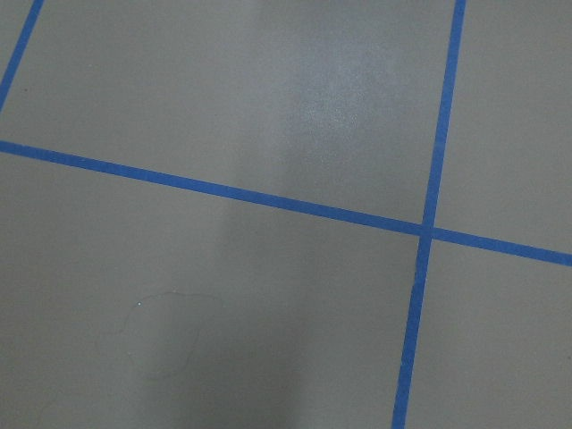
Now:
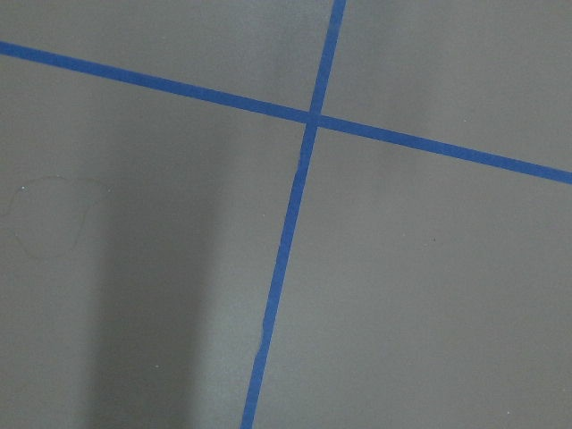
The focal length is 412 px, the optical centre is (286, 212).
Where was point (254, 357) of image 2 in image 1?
out of view
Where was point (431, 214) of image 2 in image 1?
[560, 328]
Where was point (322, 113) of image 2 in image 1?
[434, 225]
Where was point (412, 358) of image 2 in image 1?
out of view
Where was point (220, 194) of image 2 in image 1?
[336, 308]
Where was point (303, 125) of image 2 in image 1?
[417, 238]
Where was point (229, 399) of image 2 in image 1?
out of view
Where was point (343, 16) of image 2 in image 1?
[448, 135]
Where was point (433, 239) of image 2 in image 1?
[567, 357]
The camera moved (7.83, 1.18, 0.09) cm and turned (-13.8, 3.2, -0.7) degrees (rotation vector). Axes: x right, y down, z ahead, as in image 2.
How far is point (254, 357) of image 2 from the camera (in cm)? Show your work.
Match in image 1: out of view, so can't triangulate
Estimated depth ≈ 36.1 cm
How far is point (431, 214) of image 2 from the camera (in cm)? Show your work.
Match in image 1: (560, 328)
Lens distortion: small
Without the rotation = (560, 328) rotated by (13.8, -3.2, 0.7) degrees = (518, 227)
Parallax in x = 518 - 431 = 87 px
Pixels from centre = 518 - 286 = 232 px
Depth = (focal length · move right - pixels from centre · move ahead) / parallax = (412 · 7.83 - 232 · 0.09) / 87 = (3225.96 - 20.88) / 87 = 3205.08 / 87 = 36.8 cm
